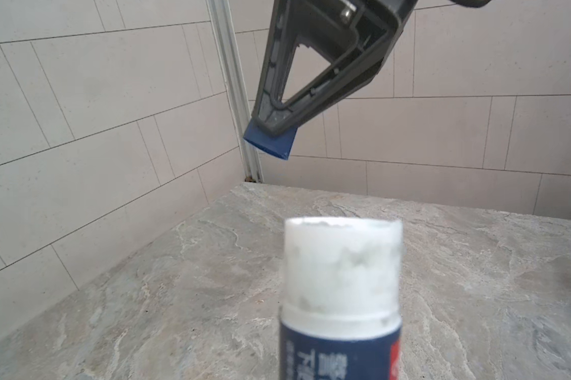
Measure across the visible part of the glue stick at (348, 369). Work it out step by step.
Physical size ≈ 2.2 cm
Endpoints: (279, 368), (396, 370)
Size in the image = √((396 - 279)² + (370 - 368)²) = 117 px
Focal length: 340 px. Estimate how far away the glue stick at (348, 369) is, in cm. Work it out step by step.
Depth = focal length · physical size / size in the image = 340 · 2.2 / 117 = 6.4 cm
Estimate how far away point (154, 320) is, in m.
0.466
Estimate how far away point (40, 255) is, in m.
0.526
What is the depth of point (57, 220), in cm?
53.9
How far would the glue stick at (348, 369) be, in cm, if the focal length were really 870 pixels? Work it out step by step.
Depth = focal length · physical size / size in the image = 870 · 2.2 / 117 = 16.4 cm
